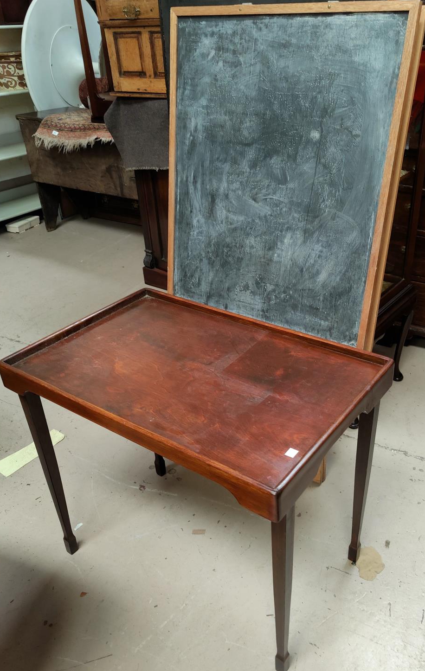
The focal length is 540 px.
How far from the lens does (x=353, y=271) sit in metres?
1.34

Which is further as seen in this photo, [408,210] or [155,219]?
[155,219]

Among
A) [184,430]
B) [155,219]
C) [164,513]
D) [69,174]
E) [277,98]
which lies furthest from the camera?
[69,174]

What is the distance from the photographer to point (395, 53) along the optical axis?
3.85 ft

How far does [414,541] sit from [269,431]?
30.8 inches

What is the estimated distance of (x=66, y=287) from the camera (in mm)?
3220

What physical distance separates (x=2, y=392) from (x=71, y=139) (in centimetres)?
171

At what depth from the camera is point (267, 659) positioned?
1.28 meters

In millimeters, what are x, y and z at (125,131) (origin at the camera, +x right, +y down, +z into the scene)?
(-427, -1004, 2681)

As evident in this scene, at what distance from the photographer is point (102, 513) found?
1.72 metres

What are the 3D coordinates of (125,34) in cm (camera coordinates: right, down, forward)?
(-39, -134, 244)

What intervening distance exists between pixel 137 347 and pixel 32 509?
2.49 ft

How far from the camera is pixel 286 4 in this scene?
1.32m

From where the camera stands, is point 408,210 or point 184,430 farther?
point 408,210

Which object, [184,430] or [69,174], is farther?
[69,174]

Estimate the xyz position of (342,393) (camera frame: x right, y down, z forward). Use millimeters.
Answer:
(272, 121, 1138)

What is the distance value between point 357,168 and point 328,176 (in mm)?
74

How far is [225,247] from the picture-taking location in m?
1.54

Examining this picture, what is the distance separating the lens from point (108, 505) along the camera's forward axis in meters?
1.75

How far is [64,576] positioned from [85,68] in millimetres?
2543

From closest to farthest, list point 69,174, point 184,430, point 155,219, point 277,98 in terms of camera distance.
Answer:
point 184,430, point 277,98, point 155,219, point 69,174

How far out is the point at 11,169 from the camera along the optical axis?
425 cm

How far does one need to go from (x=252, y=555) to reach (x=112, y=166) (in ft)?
8.28
